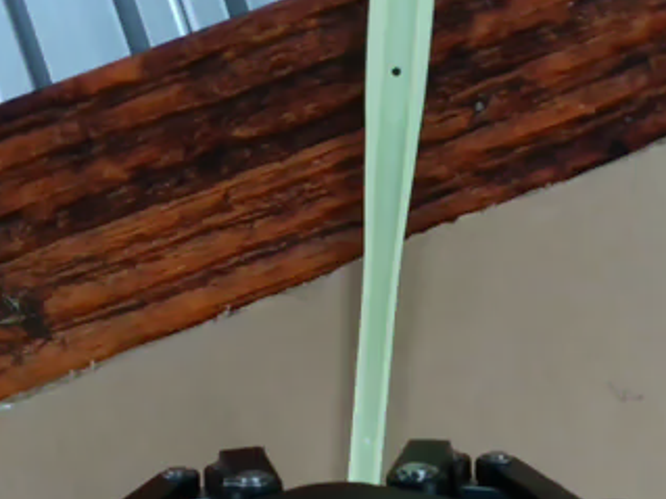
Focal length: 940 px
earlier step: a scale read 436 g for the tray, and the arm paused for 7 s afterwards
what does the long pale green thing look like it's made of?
it looks like it's made of plastic.

how far between the spot located at <387, 140> and the spot located at <650, 391>
I get 12.8 cm.

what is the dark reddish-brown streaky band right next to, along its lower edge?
a plain beige surface

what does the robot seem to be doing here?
holding or moving a long pale green strip

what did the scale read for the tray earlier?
436 g

